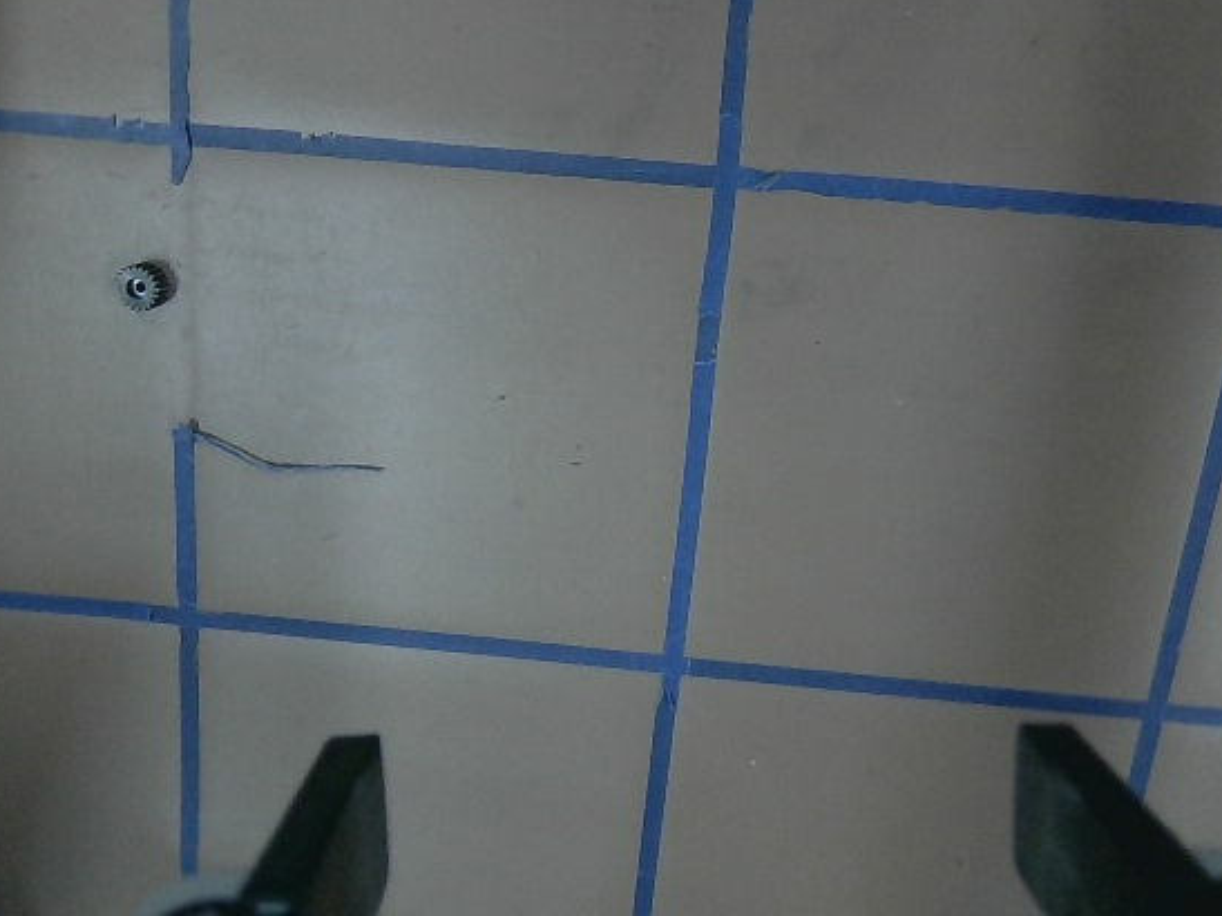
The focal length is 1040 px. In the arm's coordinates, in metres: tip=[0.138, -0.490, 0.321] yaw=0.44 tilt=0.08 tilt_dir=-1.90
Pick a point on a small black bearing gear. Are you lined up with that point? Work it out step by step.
Small black bearing gear: pixel (148, 280)
Going straight down, the gripper lands at: (681, 386)
Offset right in the image ≈ -0.243 m
Offset up in the image ≈ 0.056 m
Image right, in the arm's axes = (cos(yaw), sin(yaw)) = (cos(0.44), sin(0.44)) = (0.905, 0.426)
Image up, in the arm's axes = (-sin(yaw), cos(yaw)) = (-0.426, 0.905)
Move = offset right · image right + offset up · image up = -0.243 · (0.905, 0.426) + 0.056 · (-0.426, 0.905) = (-0.244, -0.053) m
Goal = tip + move = (0.138, -0.490) + (-0.244, -0.053) = (-0.106, -0.543) m
Length of the move = √((-0.244)² + (-0.053)²) = 0.250 m
Lined up (within 0.02 m)? 0.250 ≥ 0.02, so no
